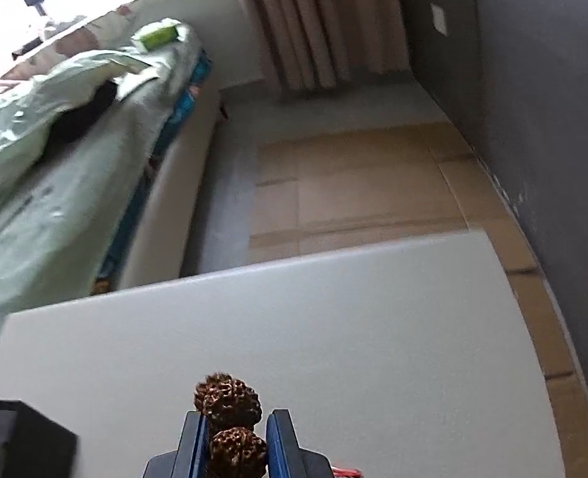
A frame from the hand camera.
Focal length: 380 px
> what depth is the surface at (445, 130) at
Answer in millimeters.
approximately 1198 mm
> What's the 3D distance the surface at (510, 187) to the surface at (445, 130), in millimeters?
approximately 407 mm
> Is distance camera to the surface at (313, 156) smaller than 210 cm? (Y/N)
Y
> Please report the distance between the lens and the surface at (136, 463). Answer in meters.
approximately 0.182 m
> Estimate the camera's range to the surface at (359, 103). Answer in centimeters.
approximately 143.6 cm
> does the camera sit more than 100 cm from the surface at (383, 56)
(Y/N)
Y
